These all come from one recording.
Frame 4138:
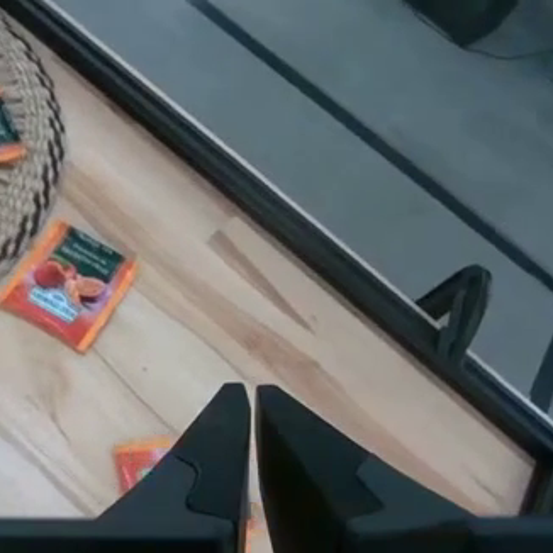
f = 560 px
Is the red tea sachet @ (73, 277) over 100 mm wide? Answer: no
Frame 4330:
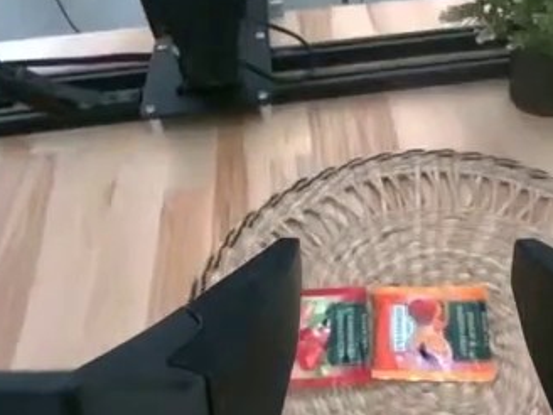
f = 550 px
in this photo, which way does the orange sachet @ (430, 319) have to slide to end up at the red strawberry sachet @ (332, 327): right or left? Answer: left
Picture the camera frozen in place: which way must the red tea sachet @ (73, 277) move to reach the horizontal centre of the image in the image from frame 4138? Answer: right
